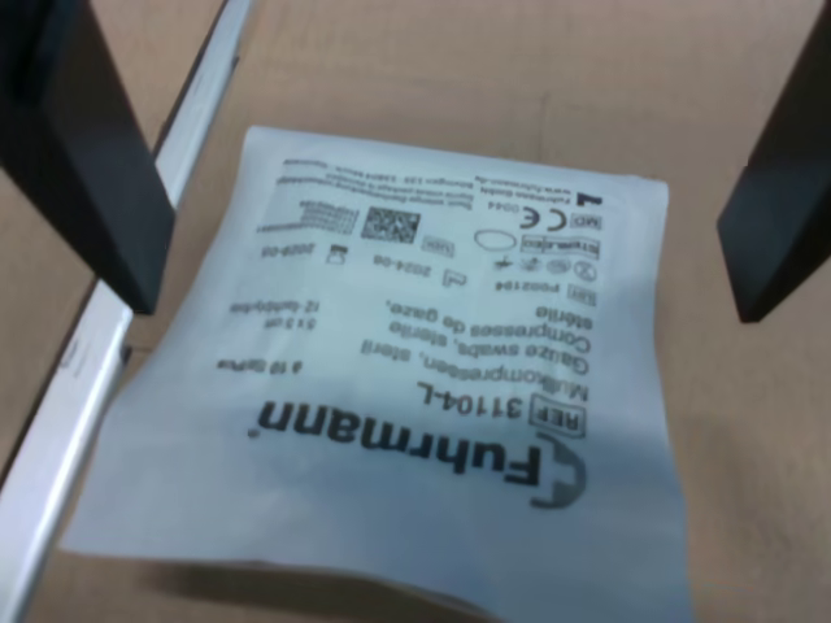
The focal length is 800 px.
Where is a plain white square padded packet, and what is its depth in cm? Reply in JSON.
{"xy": [399, 386], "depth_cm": 10.4}
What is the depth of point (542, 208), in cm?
13.0
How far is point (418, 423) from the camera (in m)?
0.101
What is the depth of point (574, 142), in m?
0.181
